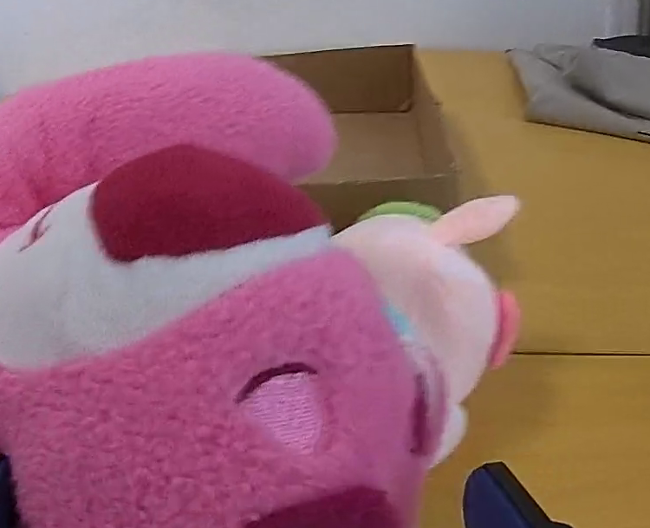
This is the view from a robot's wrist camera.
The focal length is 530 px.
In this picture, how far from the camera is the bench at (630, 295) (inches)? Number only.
13.3
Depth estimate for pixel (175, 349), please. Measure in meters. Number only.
0.092
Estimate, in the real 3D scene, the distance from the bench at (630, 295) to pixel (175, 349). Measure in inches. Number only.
13.8
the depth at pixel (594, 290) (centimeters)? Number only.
34.5
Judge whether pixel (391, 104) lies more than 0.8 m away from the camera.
no
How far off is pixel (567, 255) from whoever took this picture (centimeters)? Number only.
38.1
